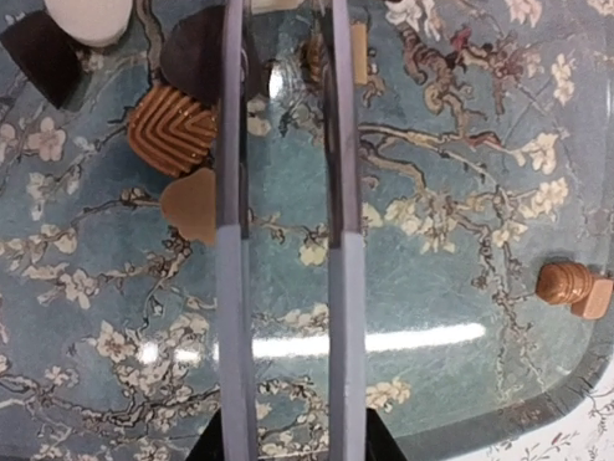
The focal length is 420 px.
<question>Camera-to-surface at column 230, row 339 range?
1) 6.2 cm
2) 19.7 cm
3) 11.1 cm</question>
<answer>1</answer>
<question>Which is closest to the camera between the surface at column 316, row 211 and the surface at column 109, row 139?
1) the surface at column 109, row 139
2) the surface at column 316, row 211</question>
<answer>1</answer>
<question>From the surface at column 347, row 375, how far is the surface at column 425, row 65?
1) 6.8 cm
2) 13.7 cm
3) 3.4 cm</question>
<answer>2</answer>
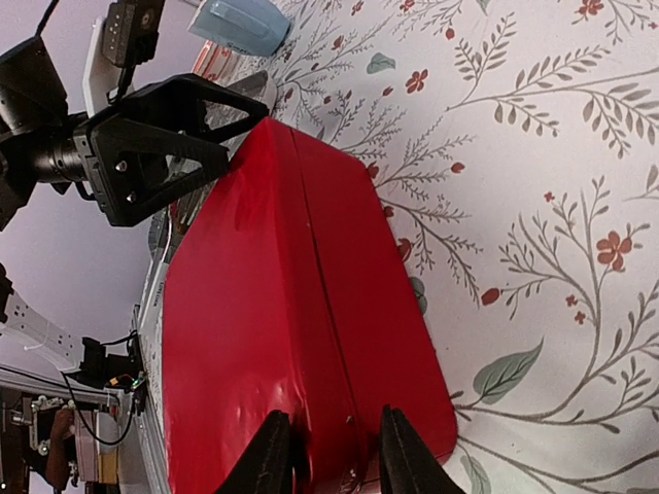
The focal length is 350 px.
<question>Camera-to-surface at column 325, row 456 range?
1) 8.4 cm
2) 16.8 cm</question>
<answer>1</answer>
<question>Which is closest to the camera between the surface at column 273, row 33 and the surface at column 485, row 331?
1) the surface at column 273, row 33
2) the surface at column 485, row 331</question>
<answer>2</answer>
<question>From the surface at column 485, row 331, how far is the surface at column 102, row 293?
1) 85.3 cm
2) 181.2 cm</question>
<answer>1</answer>
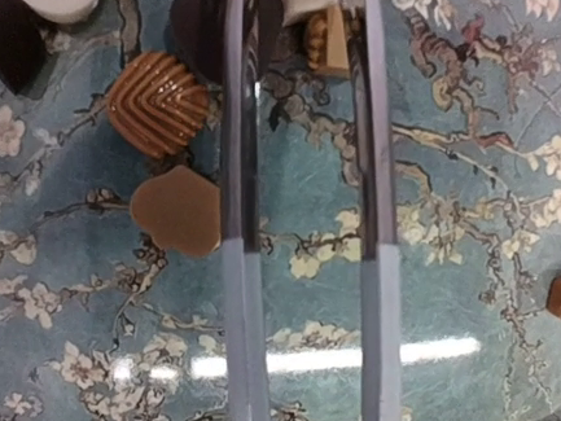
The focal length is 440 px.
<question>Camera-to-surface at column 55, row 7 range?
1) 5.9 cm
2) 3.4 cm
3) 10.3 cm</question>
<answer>3</answer>
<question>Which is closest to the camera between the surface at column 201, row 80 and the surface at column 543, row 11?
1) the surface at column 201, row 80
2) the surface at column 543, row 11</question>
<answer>1</answer>
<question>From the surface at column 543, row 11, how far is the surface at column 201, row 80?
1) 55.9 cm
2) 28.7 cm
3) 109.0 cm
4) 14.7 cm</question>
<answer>4</answer>
